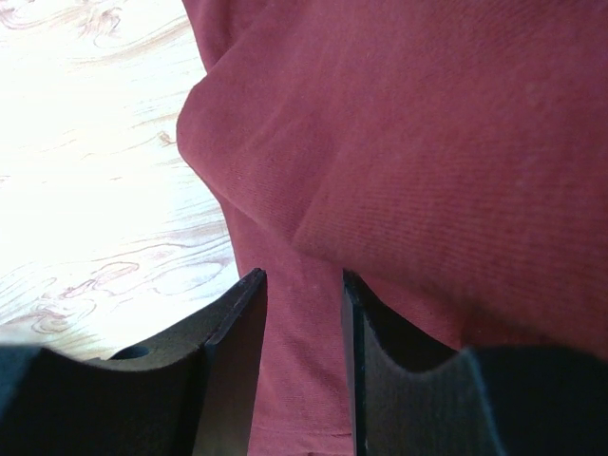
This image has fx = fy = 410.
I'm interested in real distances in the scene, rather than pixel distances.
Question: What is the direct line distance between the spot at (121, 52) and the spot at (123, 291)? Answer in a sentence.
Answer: Measured in 3D, the distance from the spot at (121, 52) to the spot at (123, 291) is 14.2 centimeters.

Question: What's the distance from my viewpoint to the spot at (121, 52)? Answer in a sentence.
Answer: In camera coordinates, the spot at (121, 52) has a depth of 24.2 centimeters.

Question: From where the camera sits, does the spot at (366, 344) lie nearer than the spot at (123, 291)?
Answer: Yes

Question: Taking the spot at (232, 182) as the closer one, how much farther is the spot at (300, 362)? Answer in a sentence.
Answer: The range offset of the spot at (300, 362) beyond the spot at (232, 182) is 4.2 centimeters.

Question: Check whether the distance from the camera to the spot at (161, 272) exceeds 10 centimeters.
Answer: Yes

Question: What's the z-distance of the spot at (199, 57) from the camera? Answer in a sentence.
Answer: The z-distance from the camera to the spot at (199, 57) is 22.2 centimeters.

